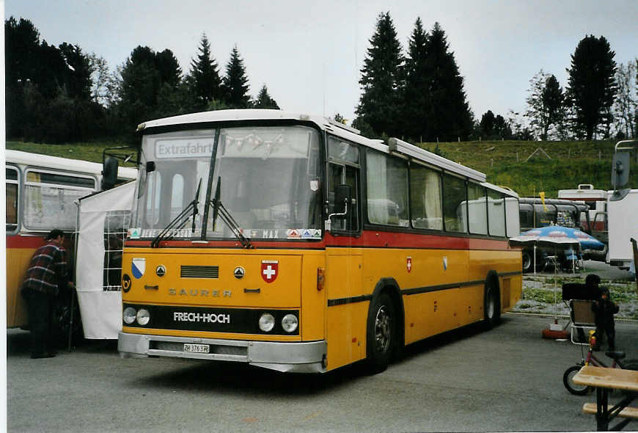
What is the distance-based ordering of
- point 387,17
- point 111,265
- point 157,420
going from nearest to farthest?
point 157,420
point 387,17
point 111,265

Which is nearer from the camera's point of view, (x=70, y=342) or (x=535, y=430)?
(x=535, y=430)

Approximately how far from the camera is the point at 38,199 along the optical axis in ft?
33.1

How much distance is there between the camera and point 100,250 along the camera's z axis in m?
10.2

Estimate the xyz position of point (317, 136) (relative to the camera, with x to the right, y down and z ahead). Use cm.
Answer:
(-2, -83, 739)

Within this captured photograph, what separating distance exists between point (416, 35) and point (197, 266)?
3.84m

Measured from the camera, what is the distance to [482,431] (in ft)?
21.0

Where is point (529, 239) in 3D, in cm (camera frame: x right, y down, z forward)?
(397, 43, 1335)

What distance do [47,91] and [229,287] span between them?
371cm

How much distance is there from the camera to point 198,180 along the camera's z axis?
24.5ft

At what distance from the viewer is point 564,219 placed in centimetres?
2117

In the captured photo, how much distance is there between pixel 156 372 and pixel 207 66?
3.90 m

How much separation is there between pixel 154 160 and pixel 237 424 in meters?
3.13

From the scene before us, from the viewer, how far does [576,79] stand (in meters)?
8.62

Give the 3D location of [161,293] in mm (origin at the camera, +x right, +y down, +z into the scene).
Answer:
(-1655, 814, 7465)

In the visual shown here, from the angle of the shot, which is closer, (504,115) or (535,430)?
(535,430)

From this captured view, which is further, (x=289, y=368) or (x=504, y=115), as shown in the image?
(x=504, y=115)

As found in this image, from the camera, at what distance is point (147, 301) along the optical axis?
7531 mm

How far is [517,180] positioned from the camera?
12562 mm

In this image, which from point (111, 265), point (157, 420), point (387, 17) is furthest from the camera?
point (111, 265)

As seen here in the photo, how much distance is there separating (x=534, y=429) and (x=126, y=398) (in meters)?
4.03

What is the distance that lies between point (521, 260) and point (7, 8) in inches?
488

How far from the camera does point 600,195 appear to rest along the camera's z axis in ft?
36.6
